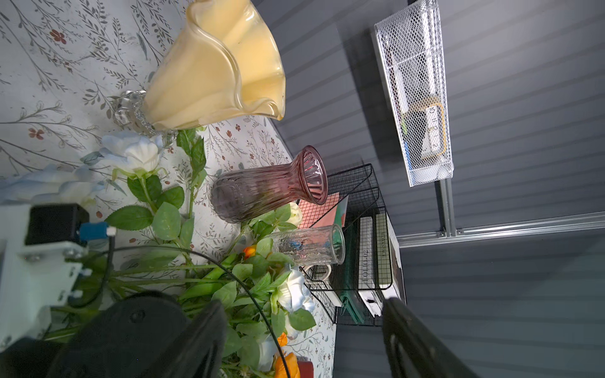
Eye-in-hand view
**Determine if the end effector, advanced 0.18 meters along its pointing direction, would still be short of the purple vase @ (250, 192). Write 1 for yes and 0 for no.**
1

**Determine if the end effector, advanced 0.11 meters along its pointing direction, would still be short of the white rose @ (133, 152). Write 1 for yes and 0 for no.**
1

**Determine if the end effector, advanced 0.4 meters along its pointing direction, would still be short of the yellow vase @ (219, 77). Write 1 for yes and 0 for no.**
0

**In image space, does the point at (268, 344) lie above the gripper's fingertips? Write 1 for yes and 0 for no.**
0

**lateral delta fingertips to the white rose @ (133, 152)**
left by 21.2 centimeters

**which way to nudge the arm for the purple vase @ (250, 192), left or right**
left

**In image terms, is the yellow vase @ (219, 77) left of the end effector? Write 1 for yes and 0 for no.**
1

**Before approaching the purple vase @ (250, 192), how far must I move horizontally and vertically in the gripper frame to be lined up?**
left by 9.2 centimeters; down by 9.0 centimeters

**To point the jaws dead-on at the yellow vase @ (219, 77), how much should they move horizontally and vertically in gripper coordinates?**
left by 8.3 centimeters; up by 8.5 centimeters

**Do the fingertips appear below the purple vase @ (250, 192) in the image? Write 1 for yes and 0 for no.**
1

